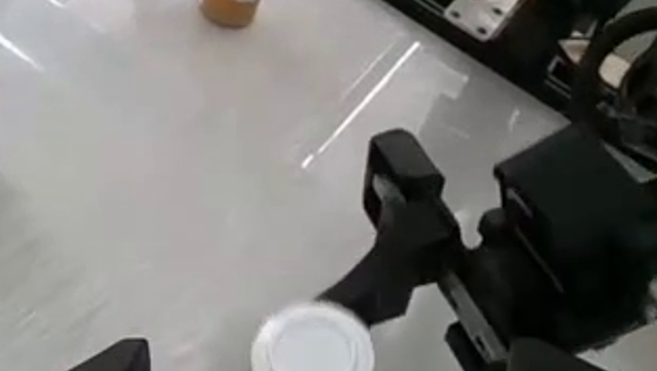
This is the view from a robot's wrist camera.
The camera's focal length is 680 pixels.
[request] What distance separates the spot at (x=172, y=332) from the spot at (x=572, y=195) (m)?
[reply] 0.22
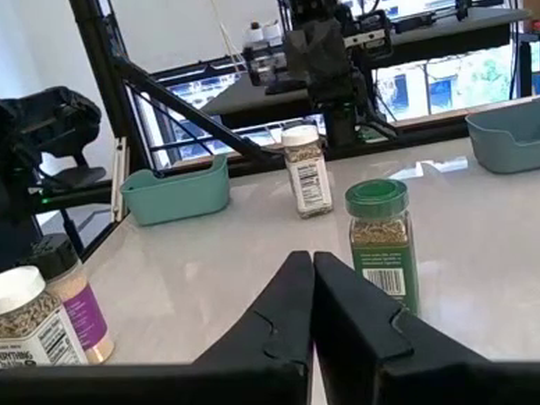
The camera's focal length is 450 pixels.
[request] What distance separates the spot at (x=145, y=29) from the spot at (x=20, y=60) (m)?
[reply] 0.98
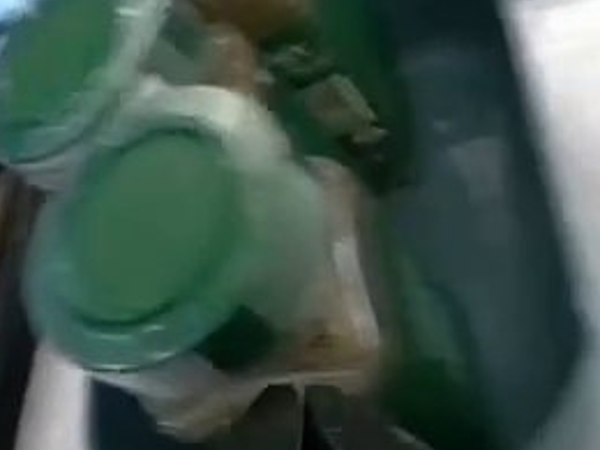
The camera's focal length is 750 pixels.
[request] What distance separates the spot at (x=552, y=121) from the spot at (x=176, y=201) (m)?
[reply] 0.14
